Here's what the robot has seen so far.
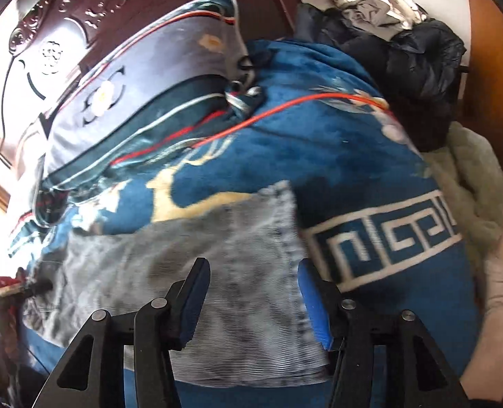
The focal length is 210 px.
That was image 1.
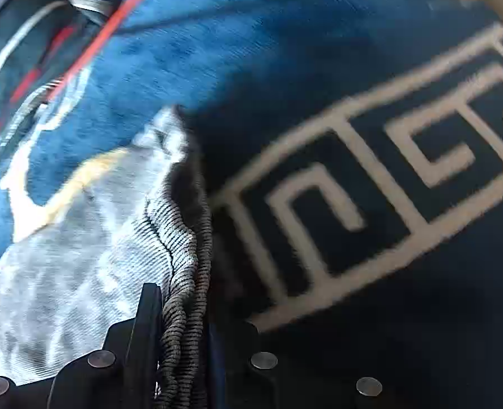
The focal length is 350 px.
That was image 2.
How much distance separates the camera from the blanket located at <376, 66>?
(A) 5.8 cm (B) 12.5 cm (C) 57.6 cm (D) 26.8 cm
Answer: B
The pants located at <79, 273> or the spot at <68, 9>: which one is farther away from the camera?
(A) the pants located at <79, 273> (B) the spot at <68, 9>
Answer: B
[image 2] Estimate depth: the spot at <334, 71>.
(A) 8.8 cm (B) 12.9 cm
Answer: B
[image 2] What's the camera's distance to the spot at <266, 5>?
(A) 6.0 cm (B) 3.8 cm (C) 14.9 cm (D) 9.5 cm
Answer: C
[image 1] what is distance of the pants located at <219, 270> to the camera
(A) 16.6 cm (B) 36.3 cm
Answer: A
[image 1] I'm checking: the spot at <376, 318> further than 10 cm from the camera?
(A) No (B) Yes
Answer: A
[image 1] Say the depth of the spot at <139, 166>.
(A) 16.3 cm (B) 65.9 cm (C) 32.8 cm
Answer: C
